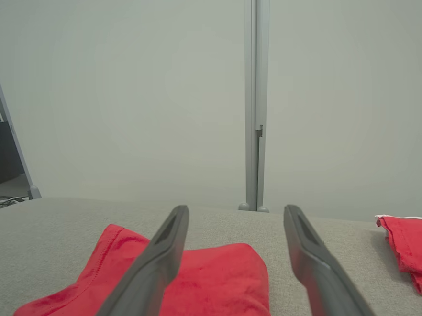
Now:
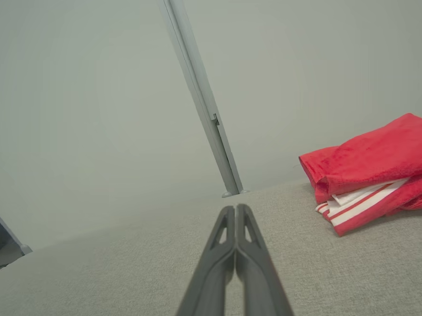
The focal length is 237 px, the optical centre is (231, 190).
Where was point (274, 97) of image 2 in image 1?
[325, 128]
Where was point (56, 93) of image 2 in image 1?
[117, 56]
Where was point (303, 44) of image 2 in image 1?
[372, 87]
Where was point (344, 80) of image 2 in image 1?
[401, 135]
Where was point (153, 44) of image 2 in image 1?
[226, 40]
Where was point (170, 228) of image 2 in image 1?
[189, 225]
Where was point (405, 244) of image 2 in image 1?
out of view
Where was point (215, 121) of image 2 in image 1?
[259, 132]
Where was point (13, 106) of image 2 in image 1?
[72, 54]
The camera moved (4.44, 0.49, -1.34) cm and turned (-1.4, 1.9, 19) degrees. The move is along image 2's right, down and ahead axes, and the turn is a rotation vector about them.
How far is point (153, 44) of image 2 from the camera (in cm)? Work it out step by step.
In image 1: (226, 40)
Lens distortion: small
Corrected for the turn = (226, 40) rotated by (1.4, -1.9, -19) degrees = (168, 42)
Shift in x = 168 − 153 = 15 px
Pixels from centre = 168 − 231 = -63 px
Depth = (focal length × move right − pixels from centre × move ahead) ÷ shift = (237 × 4.44 − (-63) × (-1.34)) ÷ 15 = (1052.28 − 84.42) ÷ 15 = 967.86 ÷ 15 = 64.5 cm
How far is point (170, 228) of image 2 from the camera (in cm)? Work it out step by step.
In image 1: (189, 225)
Lens distortion: small
Corrected for the turn = (189, 225) rotated by (1.4, -1.9, -19) degrees = (194, 232)
Shift in x = 194 − 170 = 24 px
Pixels from centre = 194 − 231 = -37 px
Depth = (focal length × move right − pixels from centre × move ahead) ÷ shift = (237 × 4.44 − (-37) × (-1.34)) ÷ 24 = (1052.28 − 49.58) ÷ 24 = 1002.7 ÷ 24 = 41.8 cm
